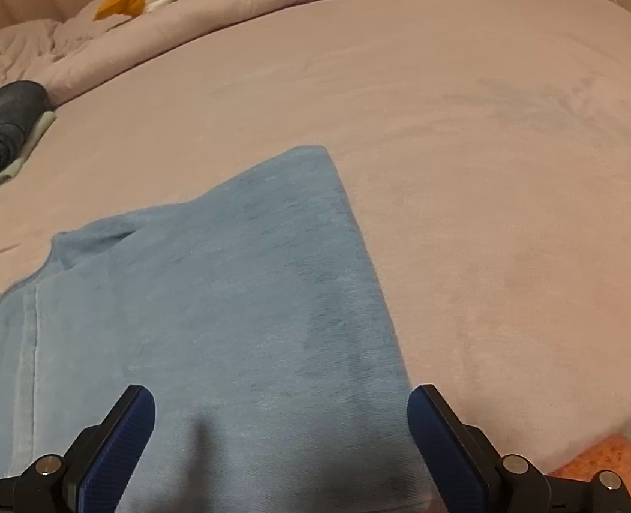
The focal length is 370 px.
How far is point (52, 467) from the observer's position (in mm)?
57

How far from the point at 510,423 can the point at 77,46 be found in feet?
3.714

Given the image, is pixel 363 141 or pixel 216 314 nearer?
pixel 216 314

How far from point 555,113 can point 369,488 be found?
0.945 ft

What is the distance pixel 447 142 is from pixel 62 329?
0.917 feet

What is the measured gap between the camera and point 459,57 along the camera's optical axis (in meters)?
0.311

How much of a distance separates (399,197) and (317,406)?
124 mm

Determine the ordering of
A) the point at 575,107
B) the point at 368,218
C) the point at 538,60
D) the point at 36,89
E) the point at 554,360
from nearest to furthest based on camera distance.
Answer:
the point at 554,360 → the point at 368,218 → the point at 575,107 → the point at 538,60 → the point at 36,89

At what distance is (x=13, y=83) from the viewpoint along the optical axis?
1.515ft

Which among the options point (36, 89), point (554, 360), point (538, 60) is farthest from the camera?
point (36, 89)

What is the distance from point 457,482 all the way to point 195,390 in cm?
12.5

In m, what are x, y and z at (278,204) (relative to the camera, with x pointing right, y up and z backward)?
(-0.019, 0.026, -0.184)

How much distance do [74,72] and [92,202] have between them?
453 mm

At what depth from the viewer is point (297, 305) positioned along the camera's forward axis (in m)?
0.168

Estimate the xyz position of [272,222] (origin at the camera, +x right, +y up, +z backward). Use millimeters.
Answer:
(-21, 17, -182)

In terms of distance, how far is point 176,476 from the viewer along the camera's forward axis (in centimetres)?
13.1

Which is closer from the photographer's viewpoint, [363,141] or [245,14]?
[363,141]

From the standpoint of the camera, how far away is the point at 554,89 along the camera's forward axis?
25.6 centimetres

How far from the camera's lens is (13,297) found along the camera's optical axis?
0.213 m

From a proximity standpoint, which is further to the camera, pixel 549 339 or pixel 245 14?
pixel 245 14

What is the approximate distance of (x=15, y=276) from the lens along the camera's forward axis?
260 millimetres

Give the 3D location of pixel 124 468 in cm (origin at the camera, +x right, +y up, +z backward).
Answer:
(-5.0, -5.6, -7.7)

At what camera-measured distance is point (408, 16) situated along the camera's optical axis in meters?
0.412
